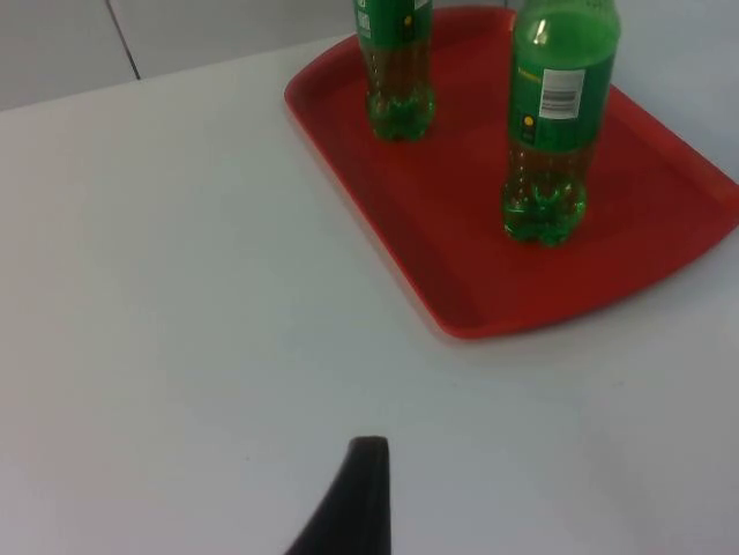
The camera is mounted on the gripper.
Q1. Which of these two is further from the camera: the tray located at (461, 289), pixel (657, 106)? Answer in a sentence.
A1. It's pixel (657, 106).

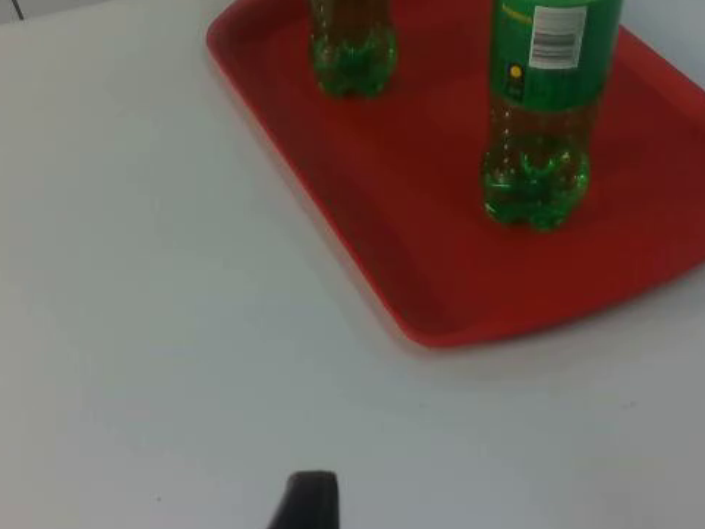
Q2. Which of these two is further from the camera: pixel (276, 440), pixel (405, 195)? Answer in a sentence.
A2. It's pixel (405, 195).

